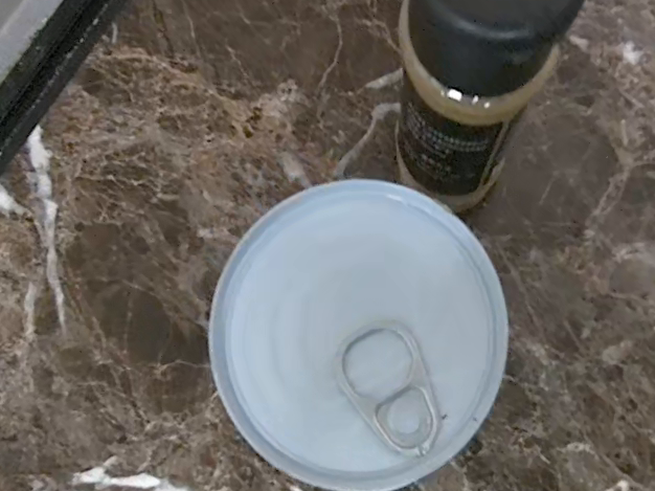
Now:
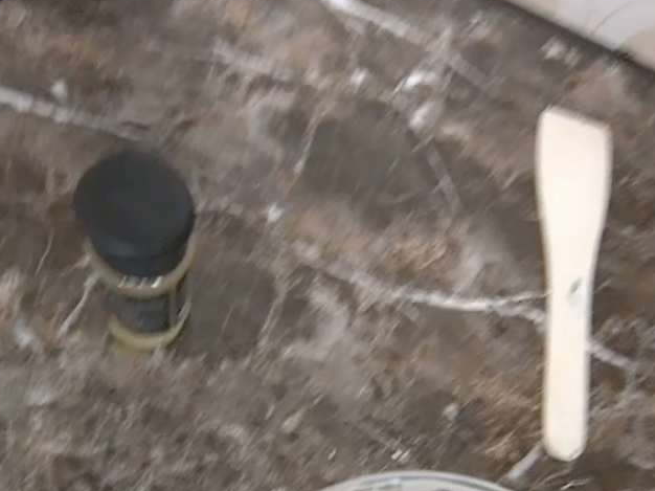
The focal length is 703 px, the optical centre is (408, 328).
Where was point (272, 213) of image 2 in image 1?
[629, 52]
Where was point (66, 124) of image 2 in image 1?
out of view
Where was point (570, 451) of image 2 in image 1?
out of view
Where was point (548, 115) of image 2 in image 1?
out of view
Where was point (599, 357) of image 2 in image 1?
out of view
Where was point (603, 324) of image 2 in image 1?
out of view
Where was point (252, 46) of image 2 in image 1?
out of view
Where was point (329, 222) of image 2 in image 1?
out of view
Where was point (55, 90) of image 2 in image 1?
out of view
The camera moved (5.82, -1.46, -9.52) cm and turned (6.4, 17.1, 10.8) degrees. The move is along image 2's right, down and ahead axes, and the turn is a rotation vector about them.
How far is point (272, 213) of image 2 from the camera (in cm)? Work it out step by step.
Same point in image 1: (629, 52)
Lens distortion: small, but non-square pixels can throw off triangulation
Depth ~ 38.1 cm
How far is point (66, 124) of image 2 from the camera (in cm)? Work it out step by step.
Same point in image 1: out of view, so can't triangulate
Depth ~ 36.5 cm
